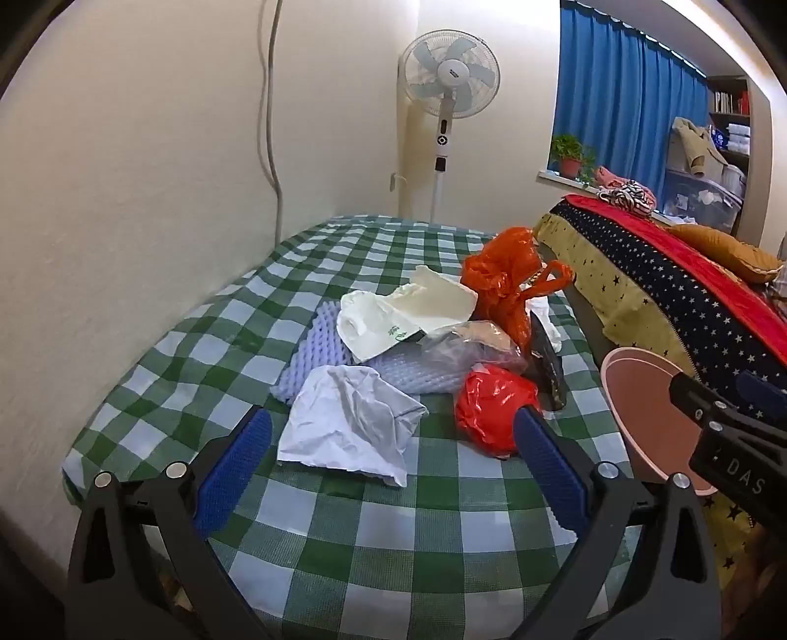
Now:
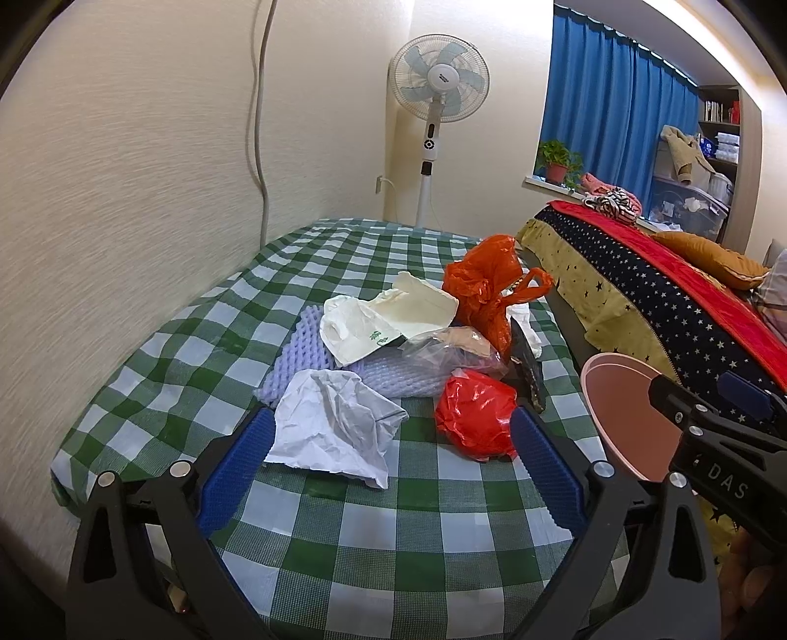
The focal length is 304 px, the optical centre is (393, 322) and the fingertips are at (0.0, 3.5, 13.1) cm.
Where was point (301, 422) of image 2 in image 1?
[317, 419]
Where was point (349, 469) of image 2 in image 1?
[367, 468]
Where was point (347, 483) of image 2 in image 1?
[364, 482]
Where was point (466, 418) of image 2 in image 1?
[486, 414]
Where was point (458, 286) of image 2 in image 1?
[476, 279]
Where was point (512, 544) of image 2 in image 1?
[532, 543]
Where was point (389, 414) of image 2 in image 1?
[408, 410]
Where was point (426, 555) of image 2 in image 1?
[444, 555]
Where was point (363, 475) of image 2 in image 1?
[381, 473]
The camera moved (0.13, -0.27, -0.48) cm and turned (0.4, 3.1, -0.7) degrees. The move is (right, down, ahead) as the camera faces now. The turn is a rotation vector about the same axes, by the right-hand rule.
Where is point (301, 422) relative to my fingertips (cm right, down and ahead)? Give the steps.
Match in image 1: (317, 419)
Lens distortion: small
Without the rotation = (317, 419) rotated by (-0.4, -3.1, 0.7) degrees = (298, 422)
Shift in x = 298 - 301 = -3 px, too small to triangulate
Estimated depth ~ 18.6 cm
Right of the camera ~ -6.1 cm
Down from the camera ~ 6.6 cm
Offset = (right, down, depth) - fingertips = (-6.1, 6.6, 18.6) - (0.0, 3.5, 13.1) = (-6.1, 3.1, 5.5) cm
Between the fingers? no
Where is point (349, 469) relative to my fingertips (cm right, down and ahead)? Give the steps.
Match in image 1: (367, 468)
Lens distortion: small
Without the rotation = (367, 468) rotated by (-0.4, -3.1, 0.7) degrees = (348, 471)
Shift in y = 471 - 469 = 2 px, too small to triangulate
Estimated depth ~ 17.6 cm
Right of the camera ~ -2.8 cm
Down from the camera ~ 9.4 cm
Offset = (right, down, depth) - fingertips = (-2.8, 9.4, 17.6) - (0.0, 3.5, 13.1) = (-2.8, 5.9, 4.5) cm
Between the fingers? no
